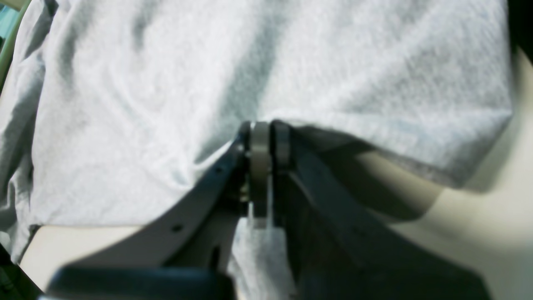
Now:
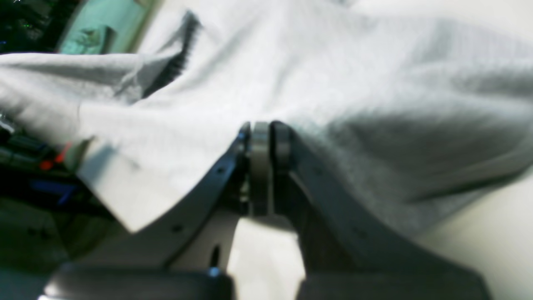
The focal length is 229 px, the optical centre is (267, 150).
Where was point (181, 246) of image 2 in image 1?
on the gripper
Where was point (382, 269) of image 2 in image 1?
on the gripper
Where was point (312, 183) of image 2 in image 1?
on the gripper
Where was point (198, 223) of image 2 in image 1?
on the gripper
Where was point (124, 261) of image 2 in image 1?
on the gripper
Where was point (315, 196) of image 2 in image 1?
on the gripper
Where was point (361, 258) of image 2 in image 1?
on the gripper
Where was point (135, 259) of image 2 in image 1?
on the gripper
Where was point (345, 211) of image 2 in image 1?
on the gripper
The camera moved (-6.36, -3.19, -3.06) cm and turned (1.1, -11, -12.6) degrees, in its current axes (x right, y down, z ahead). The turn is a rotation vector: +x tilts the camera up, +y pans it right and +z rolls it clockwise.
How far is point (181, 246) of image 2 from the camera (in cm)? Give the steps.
Same point in image 1: it moves with the camera, so can't triangulate
Estimated depth ≈ 5.3 cm
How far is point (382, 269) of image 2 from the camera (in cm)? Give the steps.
Same point in image 1: it moves with the camera, so can't triangulate
Estimated depth ≈ 4.7 cm
